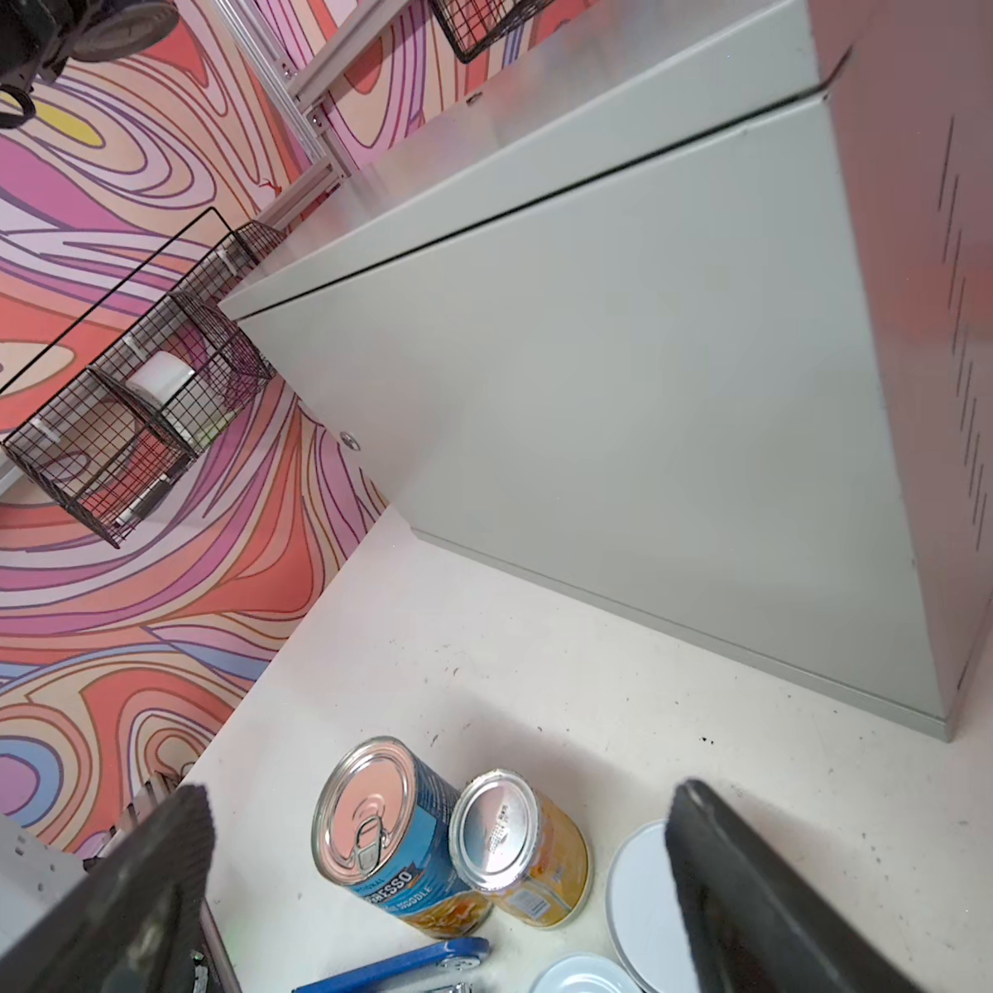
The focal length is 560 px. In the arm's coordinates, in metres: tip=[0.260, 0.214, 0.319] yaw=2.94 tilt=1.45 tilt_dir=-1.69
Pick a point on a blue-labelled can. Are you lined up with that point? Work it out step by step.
Blue-labelled can: at (390, 834)
Going straight down, the gripper lands: below the image
Error right in the image ~ -0.160 m
Error up in the image ~ 0.119 m
Image right, in the arm's axes = (cos(yaw), sin(yaw)) = (cos(2.94), sin(2.94)) = (-0.980, 0.200)
Image up, in the arm's axes = (-sin(yaw), cos(yaw)) = (-0.200, -0.980)
Move = error right * image right + error up * image up = -0.160 * (-0.980, 0.200) + 0.119 * (-0.200, -0.980) = (0.133, -0.149) m
New position = tip + move = (0.260, 0.214) + (0.133, -0.149) = (0.393, 0.065) m
Length of the move = sqrt(0.133**2 + (-0.149)**2) = 0.200 m
Lined up (within 0.02 m)? 0.200 >= 0.02, so no
